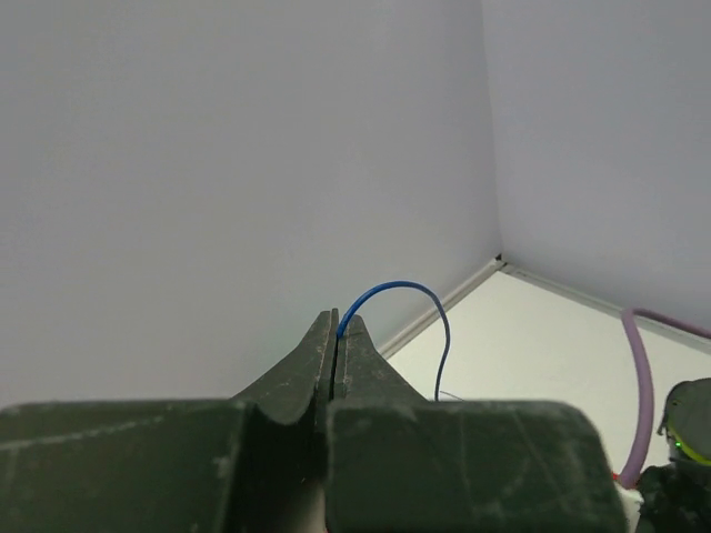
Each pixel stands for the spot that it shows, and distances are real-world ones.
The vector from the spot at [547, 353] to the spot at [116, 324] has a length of 30 inches.
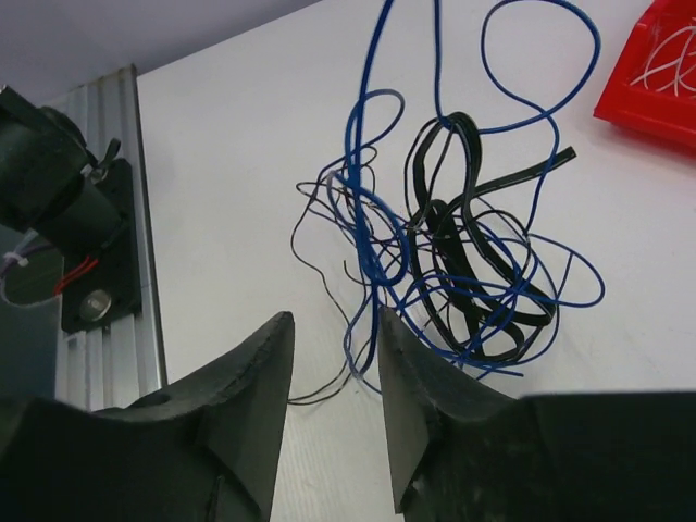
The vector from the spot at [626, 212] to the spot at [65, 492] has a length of 15 inches.
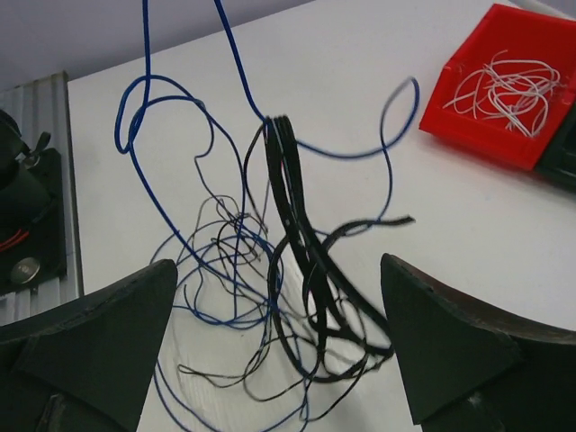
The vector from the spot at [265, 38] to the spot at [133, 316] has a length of 22 inches.
